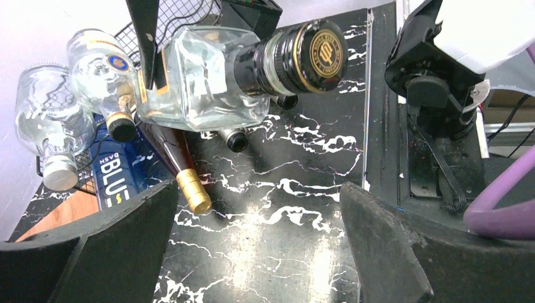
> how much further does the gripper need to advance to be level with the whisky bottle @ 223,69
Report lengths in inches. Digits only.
2.0
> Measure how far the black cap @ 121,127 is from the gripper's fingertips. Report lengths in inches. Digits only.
9.0
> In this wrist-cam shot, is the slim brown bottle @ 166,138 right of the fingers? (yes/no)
No.
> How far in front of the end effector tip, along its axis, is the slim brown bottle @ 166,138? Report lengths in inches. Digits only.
8.4
